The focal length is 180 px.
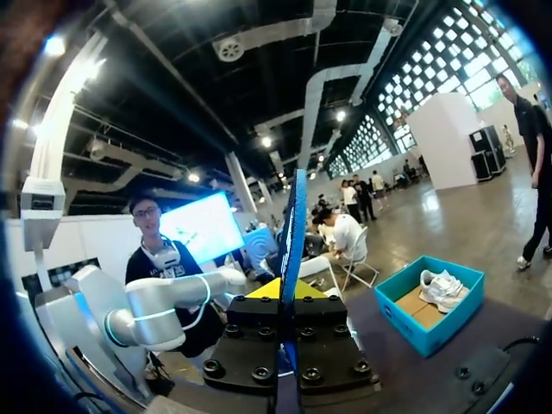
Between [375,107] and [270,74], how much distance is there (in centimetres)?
494.7

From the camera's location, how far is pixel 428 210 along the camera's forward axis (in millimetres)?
3450

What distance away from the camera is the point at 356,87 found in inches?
200.57

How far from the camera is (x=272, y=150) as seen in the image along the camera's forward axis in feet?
24.78

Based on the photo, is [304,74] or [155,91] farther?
[304,74]

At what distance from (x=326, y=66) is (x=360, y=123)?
3.83 metres

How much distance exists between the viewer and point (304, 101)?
17.831 ft

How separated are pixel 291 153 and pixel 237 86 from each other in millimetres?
4107

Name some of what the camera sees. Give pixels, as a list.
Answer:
- insole [292,234]

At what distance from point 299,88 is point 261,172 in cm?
400.3

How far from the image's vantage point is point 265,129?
20.104ft

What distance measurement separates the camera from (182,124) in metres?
4.21

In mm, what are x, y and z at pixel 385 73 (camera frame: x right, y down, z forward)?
(3490, -4986, 4419)

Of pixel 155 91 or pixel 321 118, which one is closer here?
pixel 155 91

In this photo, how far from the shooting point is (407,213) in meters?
4.11

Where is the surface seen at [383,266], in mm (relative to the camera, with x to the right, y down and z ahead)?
(1473, 839, 2454)

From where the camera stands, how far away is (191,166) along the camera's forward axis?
20.142 ft

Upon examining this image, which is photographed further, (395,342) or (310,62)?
(310,62)
